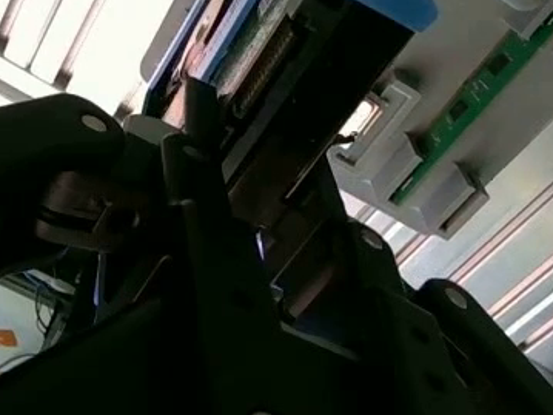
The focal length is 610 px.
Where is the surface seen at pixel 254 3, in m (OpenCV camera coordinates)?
(-0.006, -0.055, 0.163)

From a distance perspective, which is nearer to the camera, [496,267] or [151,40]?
[151,40]

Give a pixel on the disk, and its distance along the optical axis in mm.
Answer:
(304, 2), 128 mm

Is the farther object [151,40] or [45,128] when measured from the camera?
[151,40]

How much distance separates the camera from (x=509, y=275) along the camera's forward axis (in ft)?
1.368

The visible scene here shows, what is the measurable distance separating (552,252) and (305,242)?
31.7cm

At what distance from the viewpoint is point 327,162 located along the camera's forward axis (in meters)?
0.147

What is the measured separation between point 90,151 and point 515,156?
1.020ft

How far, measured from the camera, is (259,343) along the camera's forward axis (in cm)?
7.8

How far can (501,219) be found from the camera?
39.3 cm

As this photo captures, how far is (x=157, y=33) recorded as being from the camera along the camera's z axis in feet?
1.053

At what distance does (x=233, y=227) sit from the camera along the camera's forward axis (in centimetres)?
9.7

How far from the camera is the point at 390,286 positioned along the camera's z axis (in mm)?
116

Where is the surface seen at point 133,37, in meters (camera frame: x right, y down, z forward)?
(-0.079, -0.093, 0.326)

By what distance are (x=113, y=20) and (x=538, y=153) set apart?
0.823 feet

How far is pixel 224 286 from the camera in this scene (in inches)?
3.31

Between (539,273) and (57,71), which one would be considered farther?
(539,273)

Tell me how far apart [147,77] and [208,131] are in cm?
21.8
